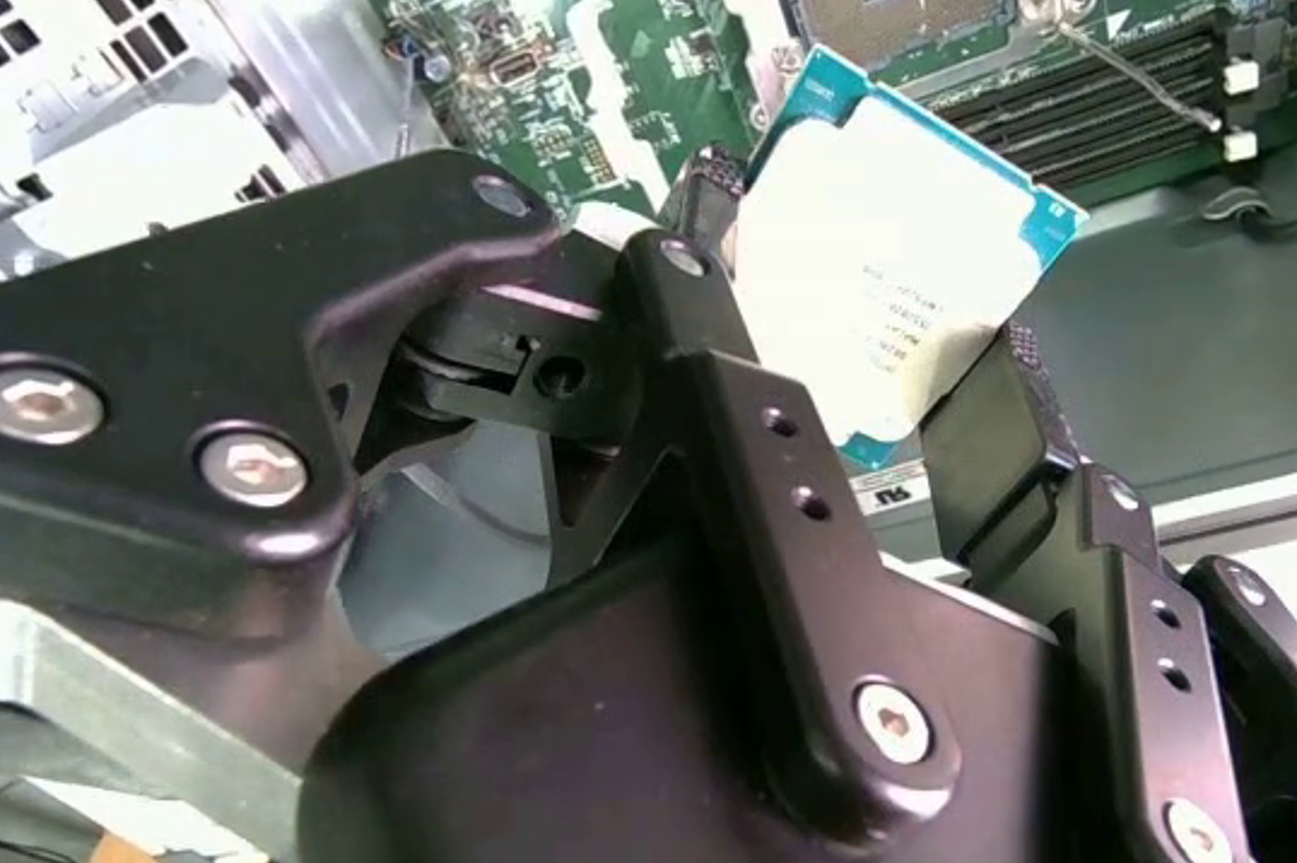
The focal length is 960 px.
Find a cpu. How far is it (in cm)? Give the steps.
Position in the image: (905, 244)
Edges: (747, 189), (964, 329)
Size in the image = sqrt((964 - 747)^2 + (329 - 189)^2) = 258 px
True size: about 3.5 cm
Depth = focal length * true size / size in the image = 960 * 3.5 / 258 = 13.0 cm
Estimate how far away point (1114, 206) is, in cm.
30.8
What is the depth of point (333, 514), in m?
0.062
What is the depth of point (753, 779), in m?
0.061
